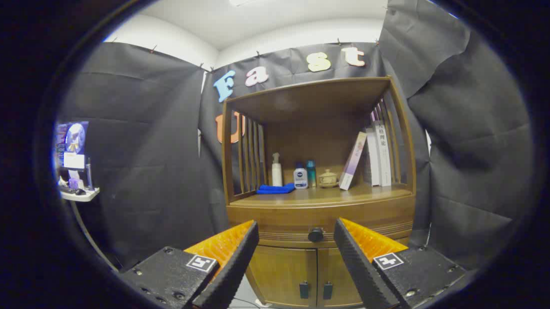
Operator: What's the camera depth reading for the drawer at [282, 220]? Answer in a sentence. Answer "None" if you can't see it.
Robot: Its depth is about 39.5 cm.
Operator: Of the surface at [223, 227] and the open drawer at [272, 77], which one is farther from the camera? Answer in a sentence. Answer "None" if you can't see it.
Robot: None
